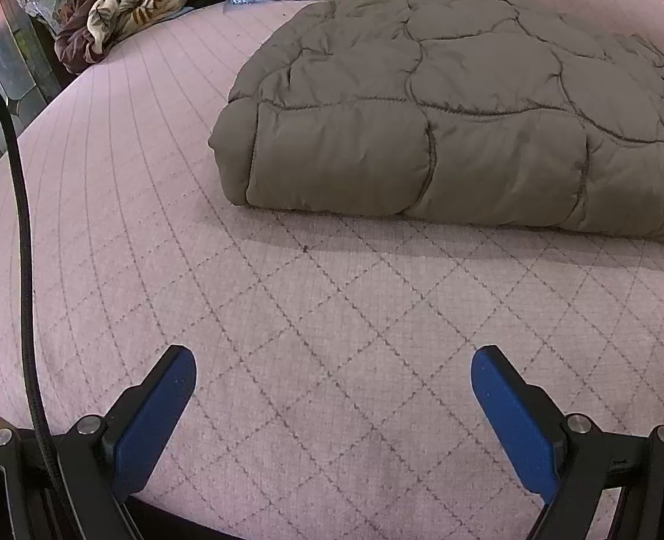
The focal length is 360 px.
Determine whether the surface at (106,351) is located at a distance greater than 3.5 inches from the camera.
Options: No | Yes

Yes

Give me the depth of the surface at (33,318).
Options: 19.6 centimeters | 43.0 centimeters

19.6 centimeters

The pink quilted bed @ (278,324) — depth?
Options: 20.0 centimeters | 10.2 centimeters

20.0 centimeters

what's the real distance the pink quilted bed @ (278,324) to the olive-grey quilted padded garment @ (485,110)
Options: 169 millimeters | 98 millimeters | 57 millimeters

169 millimeters

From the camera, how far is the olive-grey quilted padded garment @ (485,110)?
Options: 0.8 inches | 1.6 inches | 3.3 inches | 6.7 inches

6.7 inches

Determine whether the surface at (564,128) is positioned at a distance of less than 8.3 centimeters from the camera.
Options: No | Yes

No

